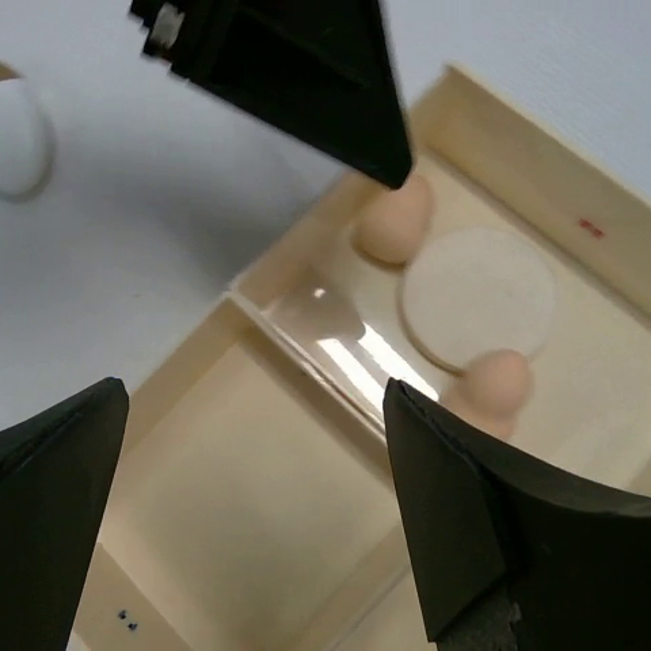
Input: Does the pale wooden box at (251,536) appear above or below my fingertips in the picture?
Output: The pale wooden box at (251,536) appears below the fingertips in the picture.
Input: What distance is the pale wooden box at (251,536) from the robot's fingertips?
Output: It measures 0.186 metres.
